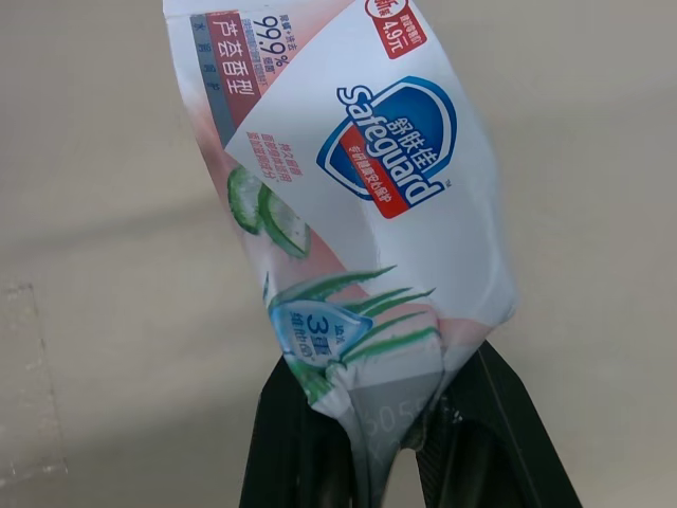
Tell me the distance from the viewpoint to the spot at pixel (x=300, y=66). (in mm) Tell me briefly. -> Maybe 93 mm.
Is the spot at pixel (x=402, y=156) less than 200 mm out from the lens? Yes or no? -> yes
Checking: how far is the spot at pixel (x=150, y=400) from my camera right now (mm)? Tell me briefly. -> The depth is 150 mm.
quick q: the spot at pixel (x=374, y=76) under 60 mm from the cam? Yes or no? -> no
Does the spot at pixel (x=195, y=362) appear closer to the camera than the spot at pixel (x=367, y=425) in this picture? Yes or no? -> no
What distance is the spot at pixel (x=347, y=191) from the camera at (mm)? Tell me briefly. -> It's about 80 mm away.
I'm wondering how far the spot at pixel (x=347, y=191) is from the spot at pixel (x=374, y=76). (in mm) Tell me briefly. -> approx 29 mm
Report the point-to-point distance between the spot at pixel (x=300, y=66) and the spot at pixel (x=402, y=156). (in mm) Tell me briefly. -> I get 32 mm.
